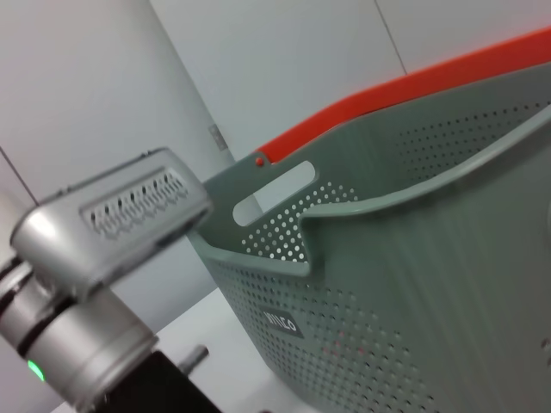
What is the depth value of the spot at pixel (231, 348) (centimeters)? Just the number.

61.8

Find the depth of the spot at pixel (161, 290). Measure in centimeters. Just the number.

84.0

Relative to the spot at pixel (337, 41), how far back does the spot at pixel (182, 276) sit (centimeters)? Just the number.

28.9

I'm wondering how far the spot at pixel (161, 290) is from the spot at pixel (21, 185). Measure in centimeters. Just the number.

25.8

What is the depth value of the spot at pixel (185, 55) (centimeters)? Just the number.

78.3

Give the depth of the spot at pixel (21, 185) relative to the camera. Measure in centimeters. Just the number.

73.8

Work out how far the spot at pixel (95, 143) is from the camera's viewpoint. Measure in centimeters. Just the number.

77.4

